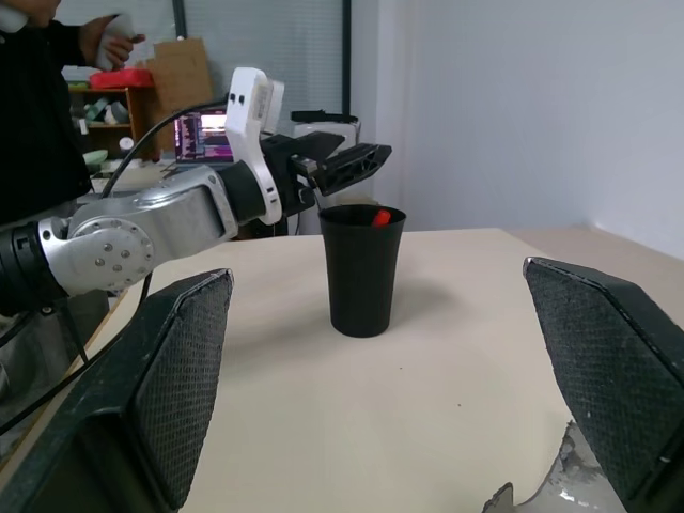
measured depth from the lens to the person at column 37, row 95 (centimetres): 89
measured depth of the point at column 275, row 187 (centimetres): 32
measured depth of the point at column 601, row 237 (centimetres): 71
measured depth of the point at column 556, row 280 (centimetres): 9
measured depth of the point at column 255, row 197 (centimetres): 32
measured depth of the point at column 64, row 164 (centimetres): 92
